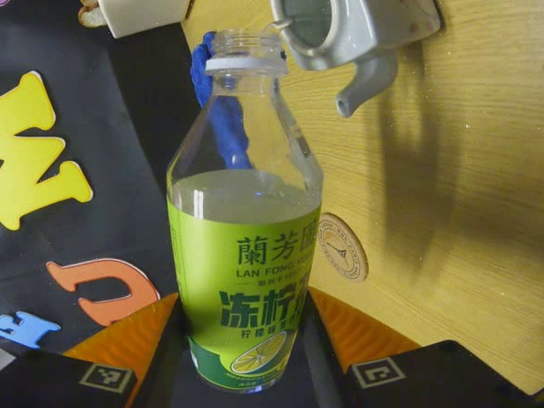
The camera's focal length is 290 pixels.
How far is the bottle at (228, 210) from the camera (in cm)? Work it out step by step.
True size ≈ 5.2 cm
Endpoints: (168, 208), (317, 215)
Size in the image = √((317 − 168)² + (215 − 208)²) = 149 px
Distance from the camera = focal length × true size / size in the image = 290 × 5.2 / 149 = 10.1 cm
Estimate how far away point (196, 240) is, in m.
0.096
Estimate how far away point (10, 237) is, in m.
0.561
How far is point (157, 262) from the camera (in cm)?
67.3
